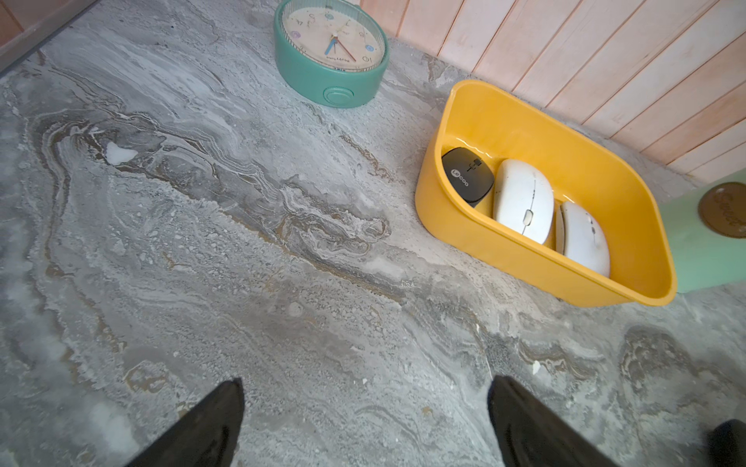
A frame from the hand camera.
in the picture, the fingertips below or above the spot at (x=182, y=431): above
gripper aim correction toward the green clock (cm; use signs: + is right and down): (-3.8, -13.8)
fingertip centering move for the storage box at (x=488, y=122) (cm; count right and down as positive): (+13.3, -6.5)
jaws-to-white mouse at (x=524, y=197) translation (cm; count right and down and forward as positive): (+15.3, -0.8, +18.0)
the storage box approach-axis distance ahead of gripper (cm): 24.7
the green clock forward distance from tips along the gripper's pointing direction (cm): 27.4
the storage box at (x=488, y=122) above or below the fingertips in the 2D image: above
